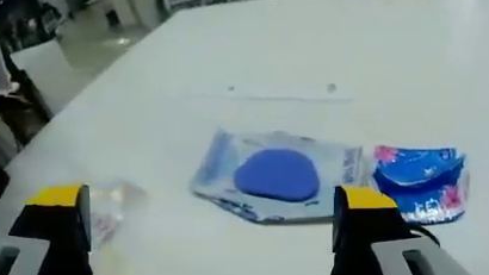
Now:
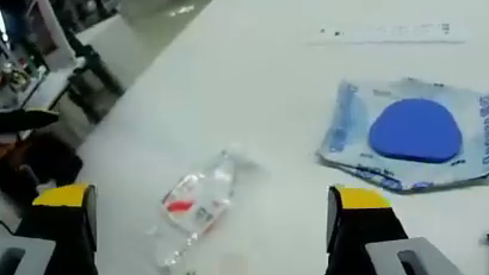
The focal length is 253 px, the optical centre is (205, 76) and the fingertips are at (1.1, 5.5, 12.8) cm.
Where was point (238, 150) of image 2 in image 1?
[131, 177]
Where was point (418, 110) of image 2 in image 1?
[281, 158]
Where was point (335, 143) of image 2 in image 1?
[205, 179]
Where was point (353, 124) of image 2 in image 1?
[223, 165]
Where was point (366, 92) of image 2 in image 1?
[239, 140]
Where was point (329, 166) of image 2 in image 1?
[197, 196]
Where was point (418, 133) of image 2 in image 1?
[276, 177]
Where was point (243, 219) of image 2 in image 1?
[130, 231]
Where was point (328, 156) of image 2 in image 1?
[197, 189]
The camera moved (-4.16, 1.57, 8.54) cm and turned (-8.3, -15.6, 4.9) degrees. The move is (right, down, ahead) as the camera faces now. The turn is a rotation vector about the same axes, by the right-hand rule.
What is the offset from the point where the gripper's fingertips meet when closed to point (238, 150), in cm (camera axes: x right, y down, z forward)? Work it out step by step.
Same point in image 1: (131, 177)
Lens distortion: too large to triangulate
Depth ~ 32.8 cm
Right of the camera ~ 4.4 cm
Down from the camera ~ 10.1 cm
Offset = (right, down, depth) - fingertips = (4.4, 10.1, 32.8) - (1.1, 5.5, 12.8) = (3.3, 4.6, 20.0) cm
Would the fingertips close on that exact spot? no
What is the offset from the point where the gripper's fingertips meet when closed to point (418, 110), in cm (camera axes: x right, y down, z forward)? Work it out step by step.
Same point in image 1: (281, 158)
Lens distortion: too large to triangulate
Depth ~ 20.1 cm
Right of the camera ~ 23.1 cm
Down from the camera ~ 3.7 cm
Offset = (right, down, depth) - fingertips = (23.1, 3.7, 20.1) - (1.1, 5.5, 12.8) = (22.0, -1.8, 7.3) cm
Would the fingertips close on that exact spot? no
